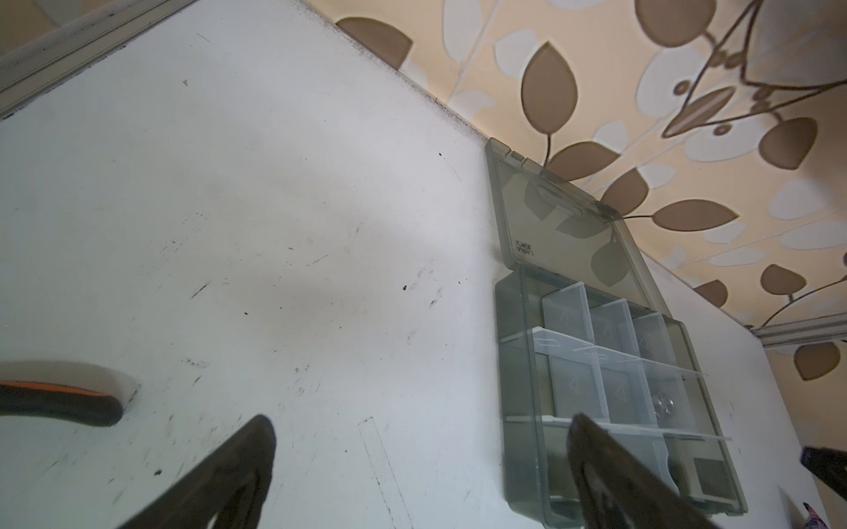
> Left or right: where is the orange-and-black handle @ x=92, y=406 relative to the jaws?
left
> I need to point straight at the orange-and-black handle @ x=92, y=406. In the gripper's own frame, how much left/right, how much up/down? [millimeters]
165 mm left, 38 mm down
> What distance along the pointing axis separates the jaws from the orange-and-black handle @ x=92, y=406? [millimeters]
roughly 39 mm
